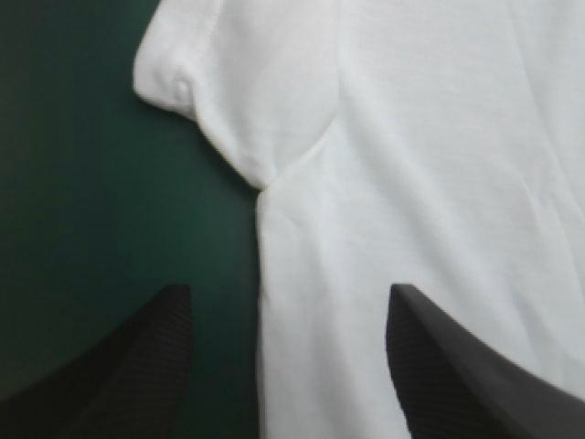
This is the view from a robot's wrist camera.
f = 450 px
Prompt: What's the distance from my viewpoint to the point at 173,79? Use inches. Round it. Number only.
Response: 7

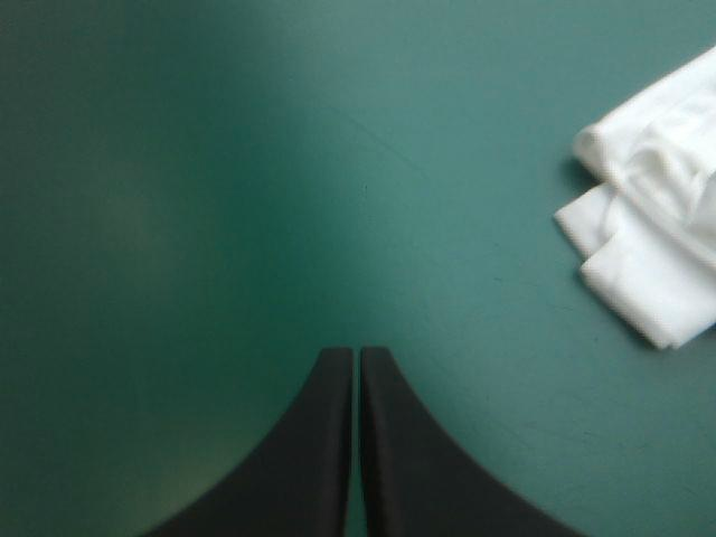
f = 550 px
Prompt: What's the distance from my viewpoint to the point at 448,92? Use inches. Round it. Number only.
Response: 16

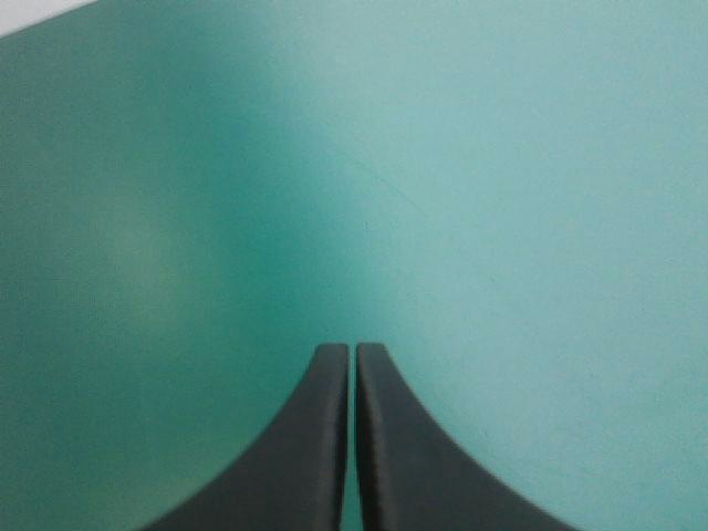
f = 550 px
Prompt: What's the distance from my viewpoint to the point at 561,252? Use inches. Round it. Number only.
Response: 15

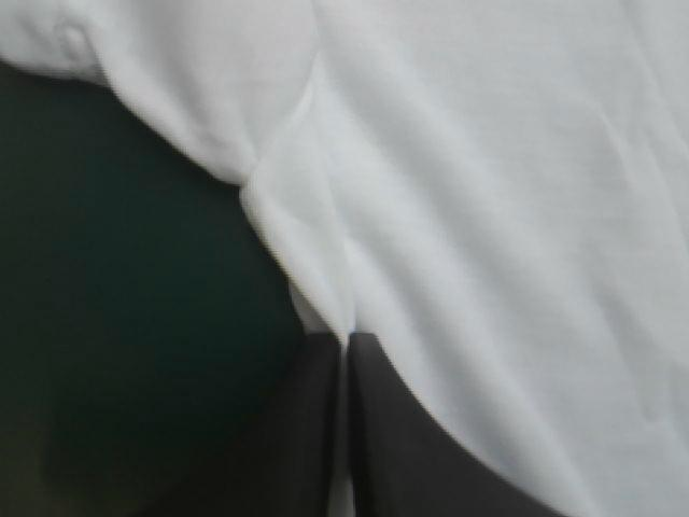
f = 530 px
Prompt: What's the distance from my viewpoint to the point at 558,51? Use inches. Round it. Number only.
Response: 6

